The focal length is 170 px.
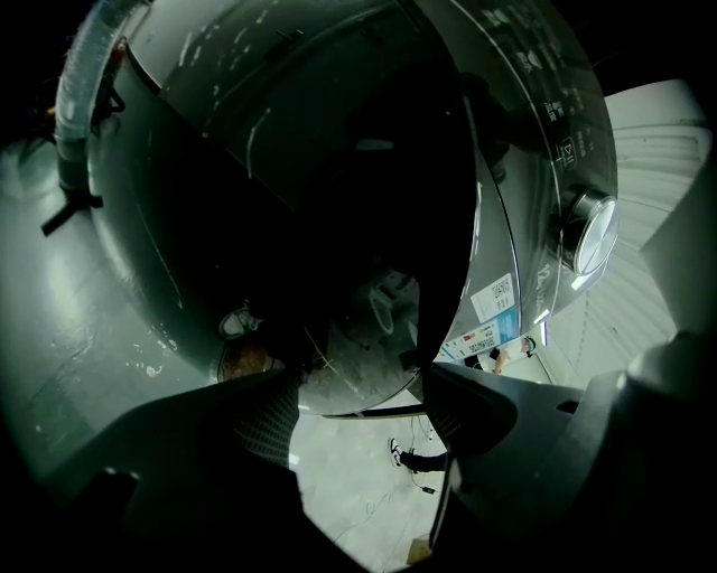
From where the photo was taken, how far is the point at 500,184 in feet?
0.20

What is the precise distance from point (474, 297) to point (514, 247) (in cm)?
4.2

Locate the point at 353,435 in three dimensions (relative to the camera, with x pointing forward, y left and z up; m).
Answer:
(0.951, 0.046, -1.060)

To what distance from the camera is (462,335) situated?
0.426 ft

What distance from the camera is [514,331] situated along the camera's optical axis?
0.13 meters

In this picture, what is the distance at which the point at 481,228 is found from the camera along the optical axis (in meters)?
0.08

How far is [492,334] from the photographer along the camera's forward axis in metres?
0.13

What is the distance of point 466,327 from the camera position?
0.12m

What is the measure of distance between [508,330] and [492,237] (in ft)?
0.36

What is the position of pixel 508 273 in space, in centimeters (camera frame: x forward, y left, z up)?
(9.1, -9.8, 0.7)

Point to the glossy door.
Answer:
(336, 224)

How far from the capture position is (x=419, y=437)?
146.1 cm

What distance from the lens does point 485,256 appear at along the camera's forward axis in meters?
0.09
